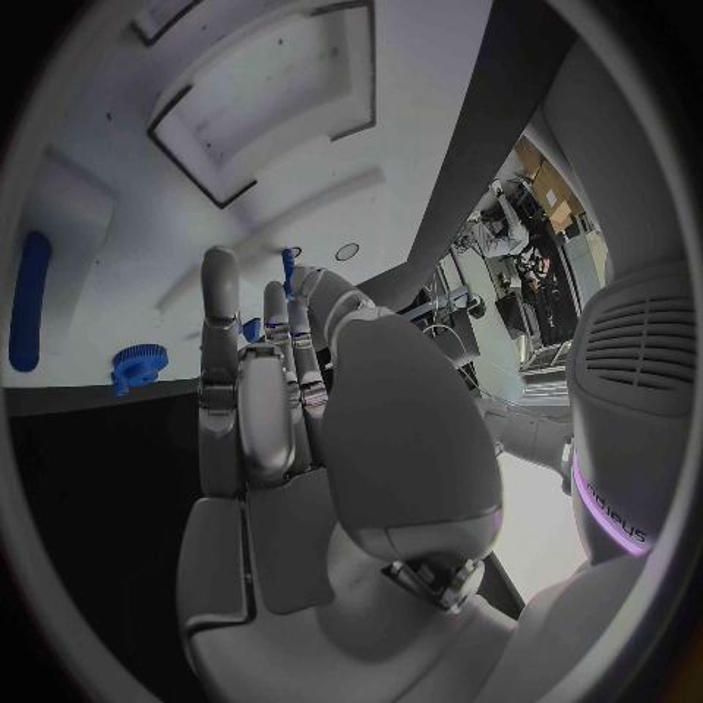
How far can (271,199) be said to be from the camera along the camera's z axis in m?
0.09

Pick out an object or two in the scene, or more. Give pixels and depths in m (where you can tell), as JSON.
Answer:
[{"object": "small blue peg", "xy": [289, 264], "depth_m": 0.125}, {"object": "gear", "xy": [139, 365]}]

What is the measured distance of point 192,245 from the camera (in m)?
0.09

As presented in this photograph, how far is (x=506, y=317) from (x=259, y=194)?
324.8 centimetres

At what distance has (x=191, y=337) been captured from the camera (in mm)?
178

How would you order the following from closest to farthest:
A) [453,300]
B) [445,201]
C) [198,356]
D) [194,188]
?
[194,188] → [445,201] → [198,356] → [453,300]

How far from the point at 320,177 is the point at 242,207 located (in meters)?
0.04

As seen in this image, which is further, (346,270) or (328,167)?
(346,270)

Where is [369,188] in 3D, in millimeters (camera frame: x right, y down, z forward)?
(15, -81, 106)

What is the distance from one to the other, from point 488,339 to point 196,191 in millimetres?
3297

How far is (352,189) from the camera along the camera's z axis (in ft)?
0.34

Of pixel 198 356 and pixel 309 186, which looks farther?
pixel 198 356

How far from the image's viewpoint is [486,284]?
2.41 meters

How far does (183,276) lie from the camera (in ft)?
0.34

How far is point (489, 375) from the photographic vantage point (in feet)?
8.38

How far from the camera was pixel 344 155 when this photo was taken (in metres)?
0.09

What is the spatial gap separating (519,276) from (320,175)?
3234 millimetres

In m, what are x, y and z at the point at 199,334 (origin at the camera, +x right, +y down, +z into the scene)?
(-0.163, -0.015, 0.184)
